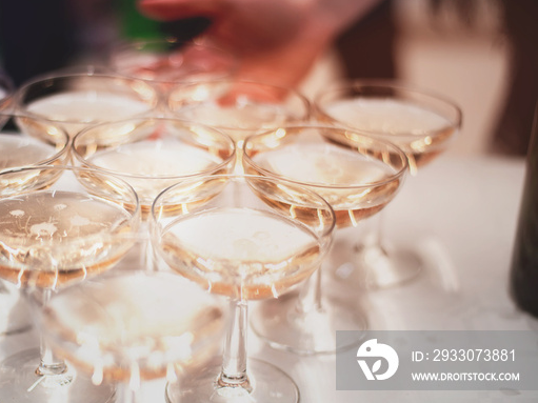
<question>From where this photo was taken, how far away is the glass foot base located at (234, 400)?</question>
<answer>Around 655 millimetres.</answer>
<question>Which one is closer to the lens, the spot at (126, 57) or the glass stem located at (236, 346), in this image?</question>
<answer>The glass stem located at (236, 346), I think.</answer>
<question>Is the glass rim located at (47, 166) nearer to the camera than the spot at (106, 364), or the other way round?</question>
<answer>Should be the spot at (106, 364).</answer>
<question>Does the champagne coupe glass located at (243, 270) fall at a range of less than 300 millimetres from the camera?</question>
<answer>no</answer>
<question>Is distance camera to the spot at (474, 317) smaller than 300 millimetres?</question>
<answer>no</answer>
